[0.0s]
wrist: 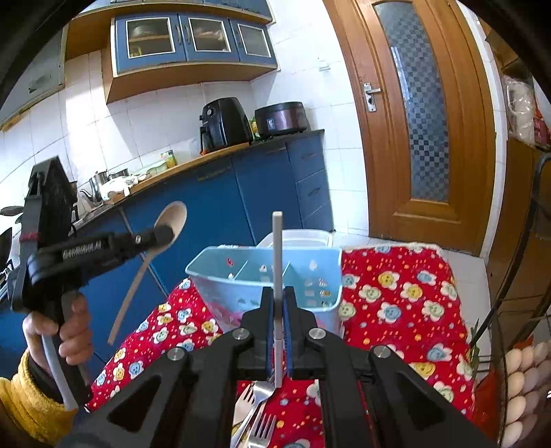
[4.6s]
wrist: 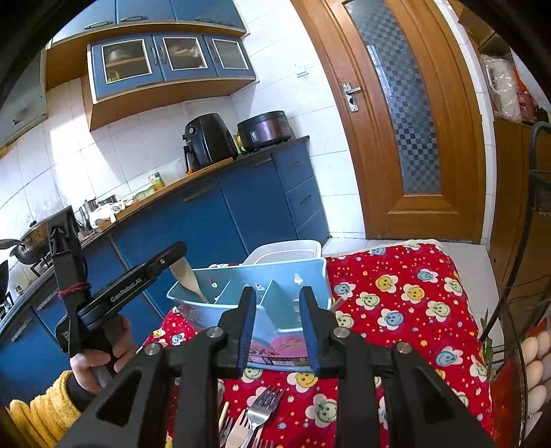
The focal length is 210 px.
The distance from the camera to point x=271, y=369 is 237 millimetres.
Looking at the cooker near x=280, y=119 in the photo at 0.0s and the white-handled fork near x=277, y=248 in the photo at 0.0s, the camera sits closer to the white-handled fork.
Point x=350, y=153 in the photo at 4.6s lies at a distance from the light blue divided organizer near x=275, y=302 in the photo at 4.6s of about 1192 millimetres.
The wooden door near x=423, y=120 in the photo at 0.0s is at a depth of 815 millimetres.
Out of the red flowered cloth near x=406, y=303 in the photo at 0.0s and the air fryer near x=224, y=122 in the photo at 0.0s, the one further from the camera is the air fryer.
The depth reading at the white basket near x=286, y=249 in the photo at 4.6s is 381 millimetres.
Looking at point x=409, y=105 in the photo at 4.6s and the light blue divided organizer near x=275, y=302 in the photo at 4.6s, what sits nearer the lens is the light blue divided organizer near x=275, y=302 in the photo at 4.6s.
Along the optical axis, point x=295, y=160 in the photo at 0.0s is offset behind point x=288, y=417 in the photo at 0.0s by 938 millimetres.
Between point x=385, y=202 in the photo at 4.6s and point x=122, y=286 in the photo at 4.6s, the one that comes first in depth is point x=122, y=286 in the photo at 4.6s.
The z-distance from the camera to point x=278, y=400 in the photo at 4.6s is 193 millimetres.
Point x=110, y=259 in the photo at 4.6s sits 500 millimetres from the camera.
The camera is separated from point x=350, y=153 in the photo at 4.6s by 1156 millimetres.
